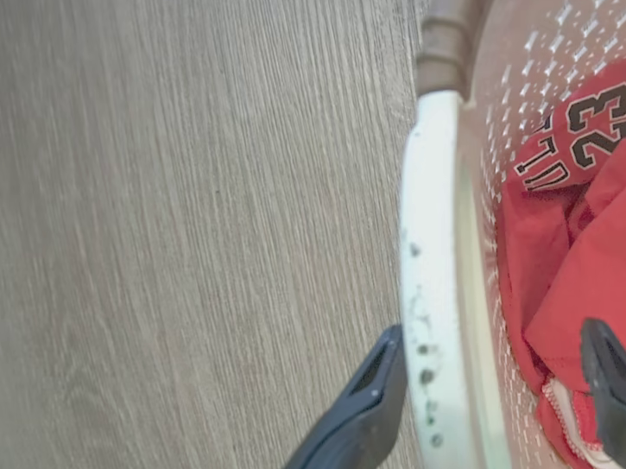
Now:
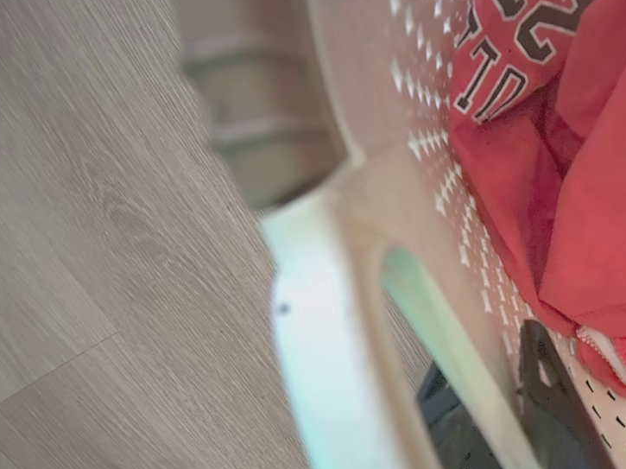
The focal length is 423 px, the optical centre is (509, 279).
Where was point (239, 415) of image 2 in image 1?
out of view
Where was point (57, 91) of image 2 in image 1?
[71, 224]
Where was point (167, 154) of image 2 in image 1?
[182, 354]
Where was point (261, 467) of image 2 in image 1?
out of view
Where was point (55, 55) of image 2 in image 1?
[89, 180]
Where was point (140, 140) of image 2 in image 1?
[154, 324]
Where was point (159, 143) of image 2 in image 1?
[177, 338]
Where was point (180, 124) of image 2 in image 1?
[216, 324]
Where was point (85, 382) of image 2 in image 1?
out of view
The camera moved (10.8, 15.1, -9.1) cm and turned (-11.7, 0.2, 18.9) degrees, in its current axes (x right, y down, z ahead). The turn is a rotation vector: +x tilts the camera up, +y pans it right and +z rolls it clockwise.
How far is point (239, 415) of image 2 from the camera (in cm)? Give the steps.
In image 1: out of view, so can't triangulate
Depth by eye ~ 39.5 cm
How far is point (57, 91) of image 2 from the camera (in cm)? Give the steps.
In image 1: (71, 224)
Lens distortion: too large to triangulate
Depth by eye ~ 30.8 cm
